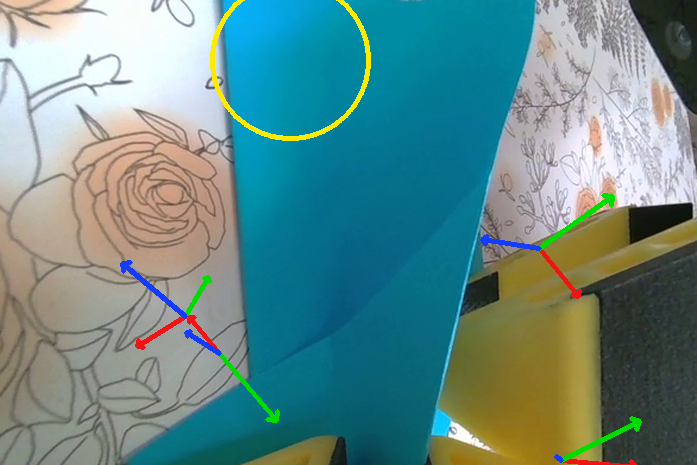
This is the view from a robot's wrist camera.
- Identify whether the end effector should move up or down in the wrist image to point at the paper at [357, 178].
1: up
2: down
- 1
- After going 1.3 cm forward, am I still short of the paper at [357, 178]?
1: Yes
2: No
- 1
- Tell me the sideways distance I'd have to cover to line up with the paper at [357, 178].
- 0.5 cm to the left
